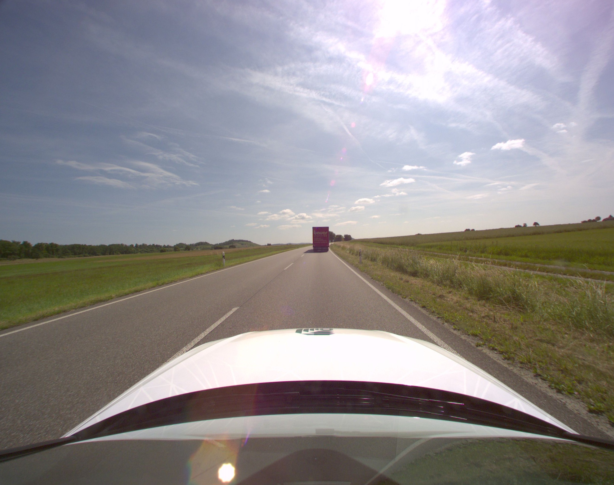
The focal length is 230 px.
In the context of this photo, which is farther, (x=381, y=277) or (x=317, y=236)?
(x=317, y=236)

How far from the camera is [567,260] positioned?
438 inches

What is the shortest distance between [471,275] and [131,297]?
10.1 meters

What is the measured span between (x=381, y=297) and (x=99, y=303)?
26.1 feet

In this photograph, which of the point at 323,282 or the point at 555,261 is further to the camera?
the point at 555,261

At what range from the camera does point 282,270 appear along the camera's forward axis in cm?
1267

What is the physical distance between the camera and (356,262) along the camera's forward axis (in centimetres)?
1574

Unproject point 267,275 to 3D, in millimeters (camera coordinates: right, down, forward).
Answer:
(-2096, 1623, 11062)

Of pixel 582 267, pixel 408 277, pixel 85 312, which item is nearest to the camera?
pixel 85 312

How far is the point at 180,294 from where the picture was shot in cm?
724

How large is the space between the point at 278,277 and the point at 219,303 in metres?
4.16

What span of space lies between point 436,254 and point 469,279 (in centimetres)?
1416

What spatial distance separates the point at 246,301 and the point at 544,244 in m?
18.0

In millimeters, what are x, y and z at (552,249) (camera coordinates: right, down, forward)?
(12817, 418, 12211)

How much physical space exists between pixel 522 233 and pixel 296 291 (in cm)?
3730

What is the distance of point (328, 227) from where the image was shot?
114 ft

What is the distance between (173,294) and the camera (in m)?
7.12

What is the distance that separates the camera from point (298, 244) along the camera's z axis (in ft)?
216

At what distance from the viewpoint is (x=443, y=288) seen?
713 centimetres

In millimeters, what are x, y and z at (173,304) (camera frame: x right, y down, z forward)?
(-3521, 1609, 5888)

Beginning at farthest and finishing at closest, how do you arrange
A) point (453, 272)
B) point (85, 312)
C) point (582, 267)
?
point (582, 267)
point (453, 272)
point (85, 312)

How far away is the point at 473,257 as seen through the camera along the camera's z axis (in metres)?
16.4

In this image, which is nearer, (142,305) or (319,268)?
(142,305)
